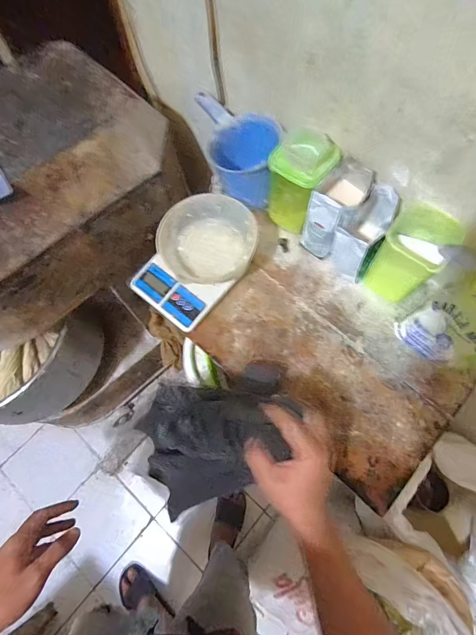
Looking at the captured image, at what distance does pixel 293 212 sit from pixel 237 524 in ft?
3.893

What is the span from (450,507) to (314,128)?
113.1 centimetres

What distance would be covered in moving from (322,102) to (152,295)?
1.389 feet

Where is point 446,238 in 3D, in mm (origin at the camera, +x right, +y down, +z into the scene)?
(327, -124, 539)

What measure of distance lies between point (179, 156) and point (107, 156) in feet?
1.207

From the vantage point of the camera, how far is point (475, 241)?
1.670ft

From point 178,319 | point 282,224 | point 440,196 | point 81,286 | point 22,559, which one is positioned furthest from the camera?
point 81,286

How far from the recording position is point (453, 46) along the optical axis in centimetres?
37.9

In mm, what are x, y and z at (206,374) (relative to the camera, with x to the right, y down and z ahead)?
(-73, 131, 786)

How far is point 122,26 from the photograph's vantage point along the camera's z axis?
0.689 m

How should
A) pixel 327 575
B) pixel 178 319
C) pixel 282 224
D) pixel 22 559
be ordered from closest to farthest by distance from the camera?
1. pixel 327 575
2. pixel 22 559
3. pixel 178 319
4. pixel 282 224

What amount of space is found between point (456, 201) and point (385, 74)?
0.651 ft

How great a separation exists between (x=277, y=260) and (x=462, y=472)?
790mm

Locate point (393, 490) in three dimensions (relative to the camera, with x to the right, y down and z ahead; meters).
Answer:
(0.240, 0.268, 0.530)

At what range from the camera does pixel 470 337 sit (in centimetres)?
47.0

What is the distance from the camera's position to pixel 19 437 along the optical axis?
57.03 inches

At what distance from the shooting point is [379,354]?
0.606 m

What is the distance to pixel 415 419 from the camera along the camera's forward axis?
0.569m

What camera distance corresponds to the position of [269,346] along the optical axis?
2.009 feet

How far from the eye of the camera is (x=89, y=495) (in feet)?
4.533

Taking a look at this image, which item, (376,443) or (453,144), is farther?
(376,443)

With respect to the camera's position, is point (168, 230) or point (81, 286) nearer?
point (168, 230)

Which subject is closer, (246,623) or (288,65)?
(288,65)
